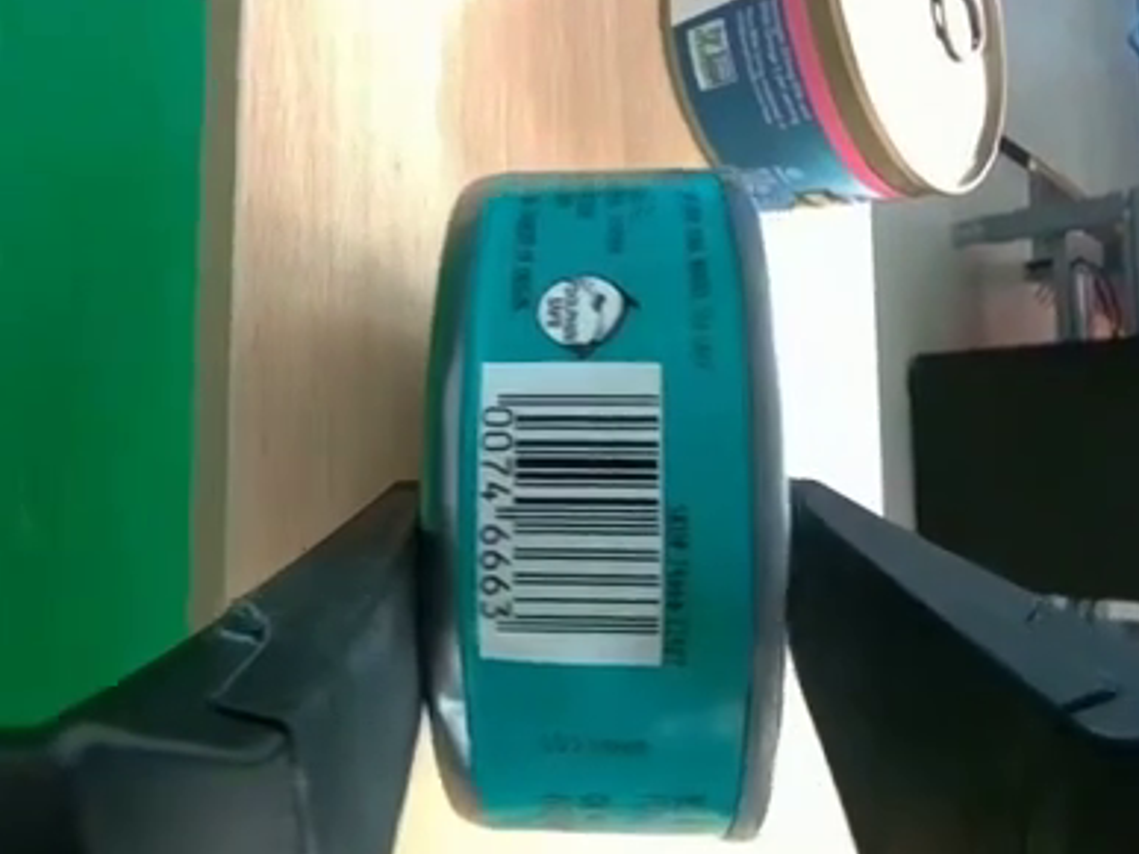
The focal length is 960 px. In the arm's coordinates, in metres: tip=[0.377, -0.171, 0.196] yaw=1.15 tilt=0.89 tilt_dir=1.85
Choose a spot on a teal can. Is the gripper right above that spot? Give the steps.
Teal can: pixel (601, 522)
Spot straight below the gripper: (57, 528)
Offset right in the picture ~ -0.017 m, ignoring height (the point only appears right of the landing spot because of the viewpoint)
Offset up in the picture ~ 0.001 m
Picture right, in the arm's axes = (cos(yaw), sin(yaw)) = (cos(1.15), sin(1.15)) = (0.408, 0.913)
Picture up, in the arm's axes = (-sin(yaw), cos(yaw)) = (-0.913, 0.408)
Move = offset right * picture right + offset up * picture up = -0.017 * (0.408, 0.913) + 0.001 * (-0.913, 0.408) = (-0.008, -0.015) m
New position = tip + move = (0.377, -0.171) + (-0.008, -0.015) = (0.369, -0.186) m
Length of the move = sqrt((-0.008)**2 + (-0.015)**2) = 0.017 m
Lined up (within 0.02 m)? 0.017 < 0.02, so yes
